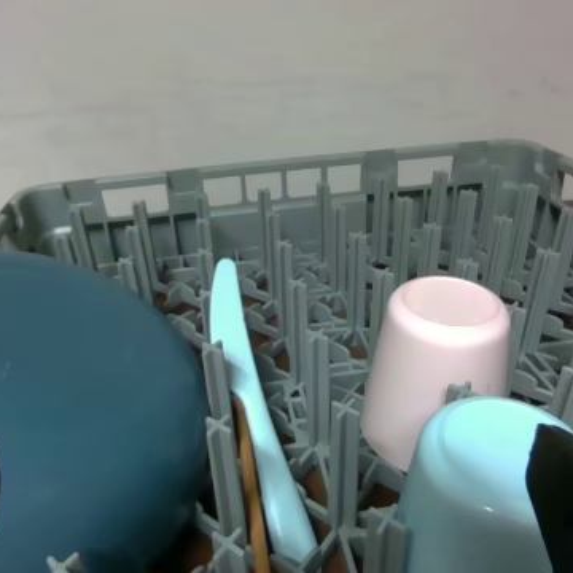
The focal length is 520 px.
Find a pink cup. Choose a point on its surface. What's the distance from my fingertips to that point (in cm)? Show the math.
Where the fingertips would meet: pixel (264, 473), depth ~ 9.5 cm
Pink cup: pixel (441, 341), depth ~ 23.1 cm
Ahead = object depth - fingertip depth = 23.1 - 9.5 = 13.6 cm
Right of the fingertips ~ 7.9 cm
Down from the fingertips ~ -0.9 cm
Distance = sqrt(ahead**2 + right**2 + down**2) = sqrt(13.6**2 + 7.9**2 + (-0.9)**2) = 15.8 cm
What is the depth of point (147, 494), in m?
0.210
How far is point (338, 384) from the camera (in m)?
0.349
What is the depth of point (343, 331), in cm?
39.0
